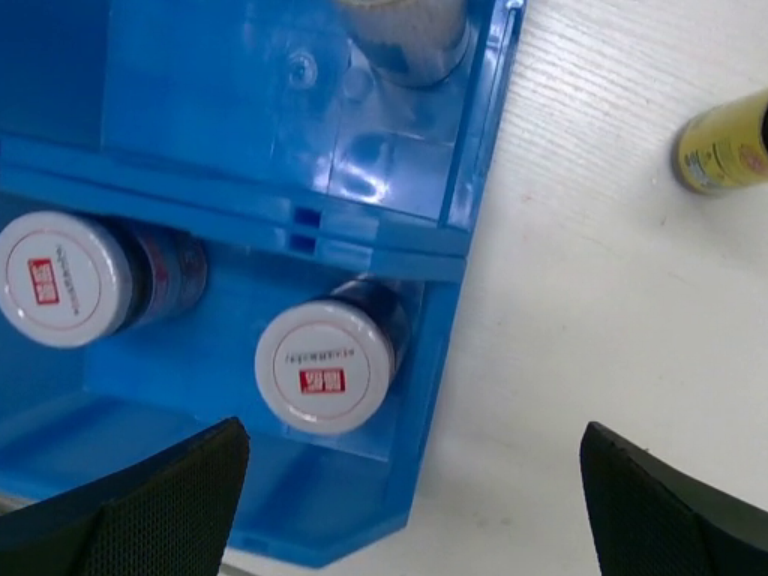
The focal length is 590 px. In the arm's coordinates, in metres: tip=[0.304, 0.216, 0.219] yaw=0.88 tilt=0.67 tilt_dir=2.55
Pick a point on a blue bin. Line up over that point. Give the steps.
Blue bin: pixel (224, 120)
Spot straight below the gripper: (450, 336)
Gap right in the picture ≈ -0.133 m
Gap up in the picture ≈ 0.113 m
Picture right, in the arm's axes = (cos(yaw), sin(yaw)) = (cos(0.88), sin(0.88)) = (0.637, 0.771)
Picture up, in the arm's axes = (-sin(yaw), cos(yaw)) = (-0.771, 0.637)
Move = gap right · picture right + gap up · picture up = -0.133 · (0.637, 0.771) + 0.113 · (-0.771, 0.637) = (-0.172, -0.031) m
New position = tip + move = (0.304, 0.216) + (-0.172, -0.031) = (0.132, 0.185) m
Distance to move = √((-0.172)² + (-0.031)²) = 0.175 m
Already lined up (within 0.02 m)? 0.175 ≥ 0.02, so no
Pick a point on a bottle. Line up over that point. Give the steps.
Bottle: pixel (74, 281)
Spot straight below the gripper: (450, 336)
Gap right in the picture ≈ -0.166 m
Gap up in the picture ≈ 0.029 m
Picture right, in the arm's axes = (cos(yaw), sin(yaw)) = (cos(0.88), sin(0.88)) = (0.637, 0.771)
Picture up, in the arm's axes = (-sin(yaw), cos(yaw)) = (-0.771, 0.637)
Move = gap right · picture right + gap up · picture up = -0.166 · (0.637, 0.771) + 0.029 · (-0.771, 0.637) = (-0.128, -0.110) m
New position = tip + move = (0.304, 0.216) + (-0.128, -0.110) = (0.176, 0.106) m
Distance to move = √((-0.128)² + (-0.110)²) = 0.169 m
Already lined up (within 0.02 m)? 0.169 ≥ 0.02, so no
